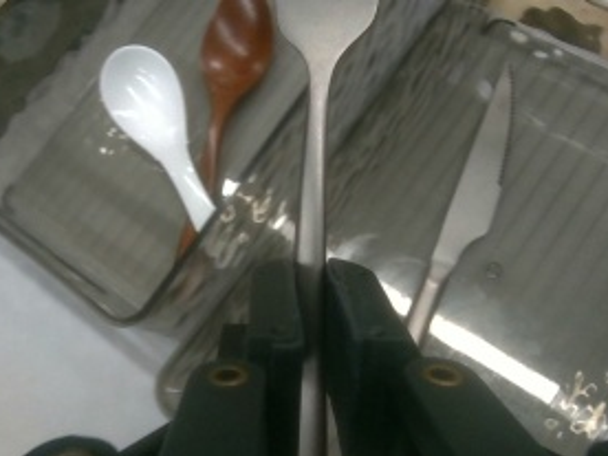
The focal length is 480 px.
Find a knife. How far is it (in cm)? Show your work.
Position in the image: (474, 199)
Endpoints: (453, 202), (492, 217)
Size in the image = √((492 − 453)² + (217 − 202)²) = 42 px
Real size ≈ 2.0 cm
Depth = focal length × real size / size in the image = 480 × 2.0 / 42 = 22.9 cm
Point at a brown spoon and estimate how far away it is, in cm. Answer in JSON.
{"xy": [239, 34], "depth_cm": 26.0}
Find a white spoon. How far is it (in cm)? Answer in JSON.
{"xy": [137, 82], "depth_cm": 26.3}
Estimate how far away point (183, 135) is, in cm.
25.6
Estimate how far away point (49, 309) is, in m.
0.260
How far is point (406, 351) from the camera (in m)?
0.067
